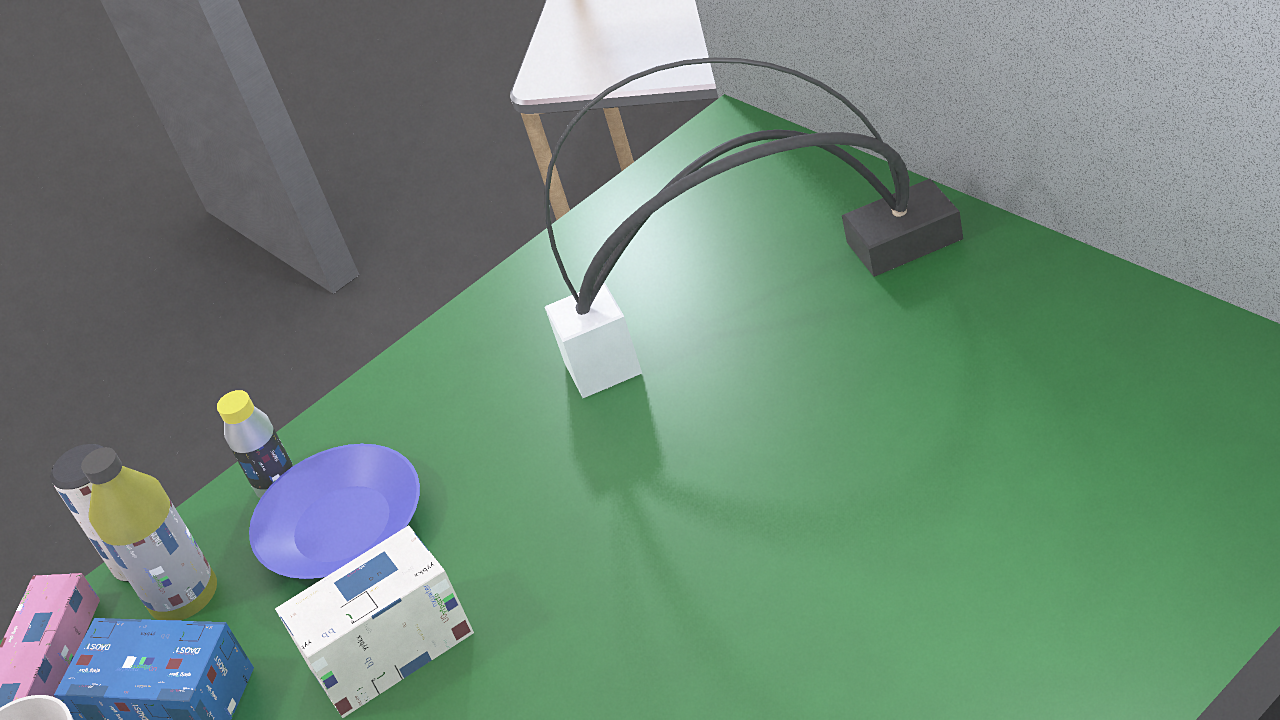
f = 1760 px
> So how far away from us is the box at [155, 671] in this picture (centimetres)? Number only.
143
> So is the plate at [333, 509] further from the camera than 280 centimeters, would you say? True or false?
False
> What's the spatial distance between the box at [155, 671] and the plate at [333, 509] (centimetres)? Number only.
24
